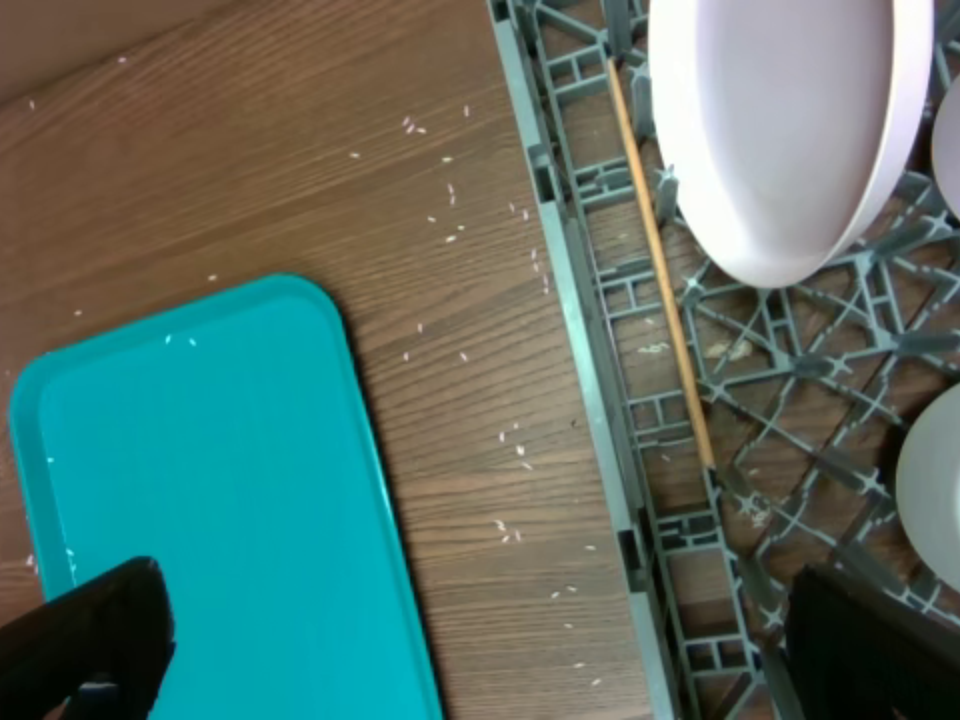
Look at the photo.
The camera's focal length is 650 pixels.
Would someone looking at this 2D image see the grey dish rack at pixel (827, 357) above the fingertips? yes
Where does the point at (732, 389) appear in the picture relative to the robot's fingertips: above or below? above
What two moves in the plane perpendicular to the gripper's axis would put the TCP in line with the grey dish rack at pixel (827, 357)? right by 19.2 cm / down by 7.7 cm
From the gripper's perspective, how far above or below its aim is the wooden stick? up by 5.5 cm
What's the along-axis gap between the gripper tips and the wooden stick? roughly 33.8 cm
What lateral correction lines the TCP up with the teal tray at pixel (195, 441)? left by 21.2 cm
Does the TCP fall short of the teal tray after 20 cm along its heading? yes
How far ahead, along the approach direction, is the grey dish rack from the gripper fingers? roughly 25.5 cm
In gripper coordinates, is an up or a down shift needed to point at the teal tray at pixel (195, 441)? down
